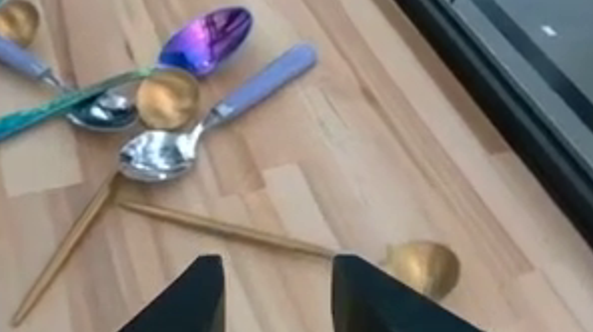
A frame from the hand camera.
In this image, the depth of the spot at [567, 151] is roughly 392mm.
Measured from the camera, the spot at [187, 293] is 87mm away.
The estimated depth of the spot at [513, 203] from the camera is 387mm.
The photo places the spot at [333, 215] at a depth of 362mm.
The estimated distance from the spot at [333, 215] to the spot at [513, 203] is 106mm.
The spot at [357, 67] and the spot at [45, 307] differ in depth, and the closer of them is the spot at [45, 307].
